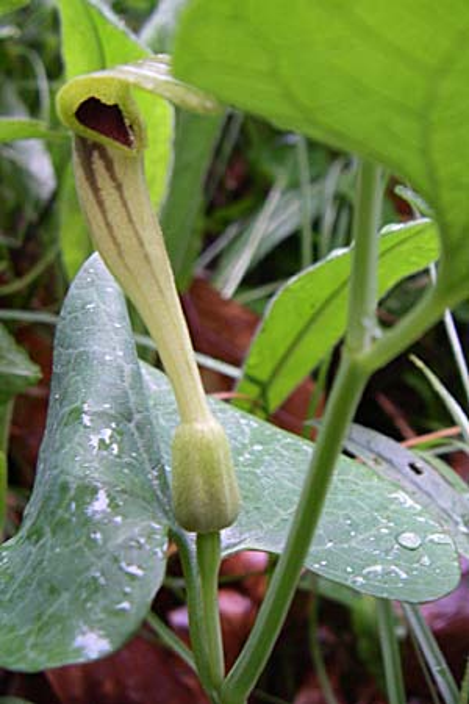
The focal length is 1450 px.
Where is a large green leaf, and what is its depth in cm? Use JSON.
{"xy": [347, 521], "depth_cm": 15.3}
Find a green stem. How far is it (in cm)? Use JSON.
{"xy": [365, 262], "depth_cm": 12.1}
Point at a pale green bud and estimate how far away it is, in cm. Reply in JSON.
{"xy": [204, 477], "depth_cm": 13.3}
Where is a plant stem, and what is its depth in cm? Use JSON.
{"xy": [194, 612], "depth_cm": 13.6}
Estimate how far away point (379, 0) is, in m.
0.096
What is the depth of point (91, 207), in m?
0.137
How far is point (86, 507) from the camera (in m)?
0.133
